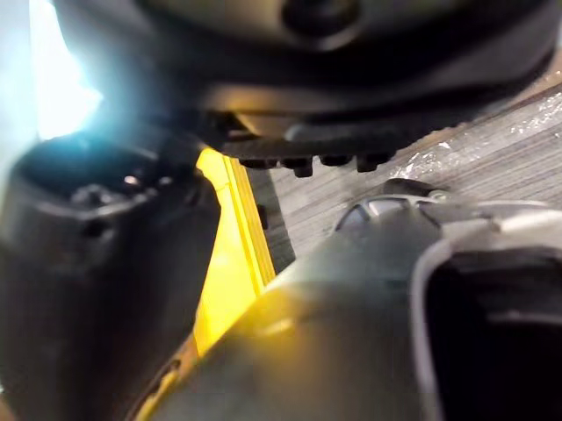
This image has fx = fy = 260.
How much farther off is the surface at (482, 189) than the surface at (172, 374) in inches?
By about 17.2 in.

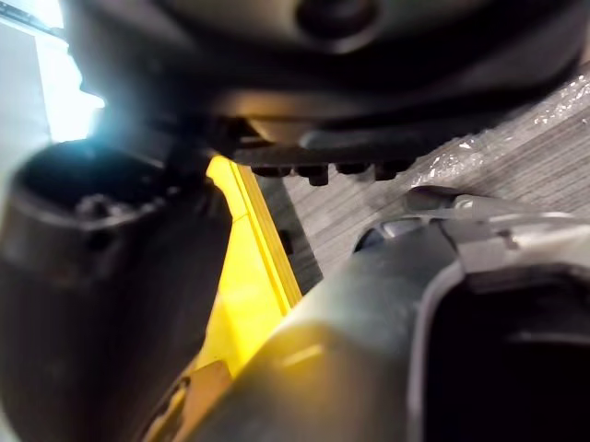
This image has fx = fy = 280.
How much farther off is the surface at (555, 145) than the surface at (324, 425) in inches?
By about 16.5 in.

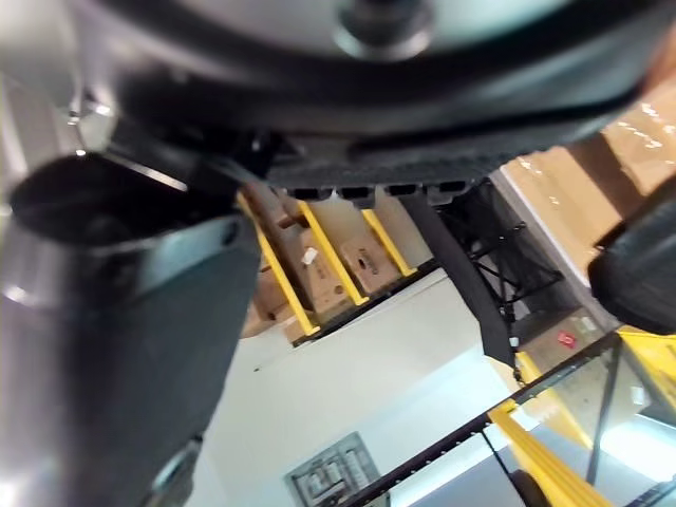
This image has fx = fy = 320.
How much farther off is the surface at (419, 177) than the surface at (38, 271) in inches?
By about 1.1 in.

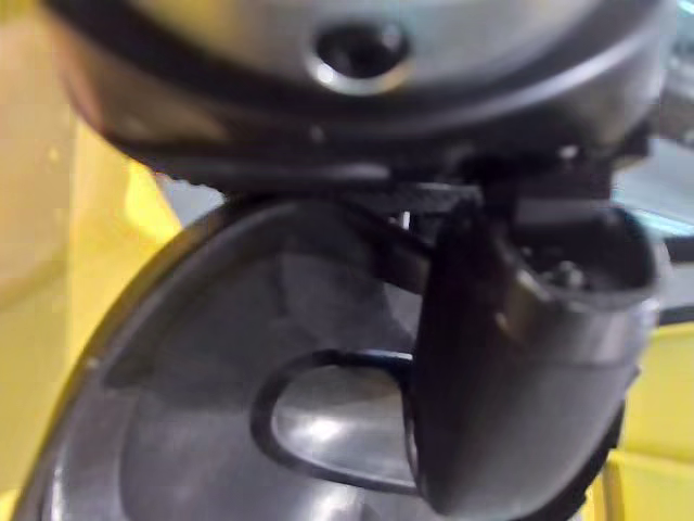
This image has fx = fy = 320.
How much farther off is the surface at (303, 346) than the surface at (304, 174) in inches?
By about 1.4 in.

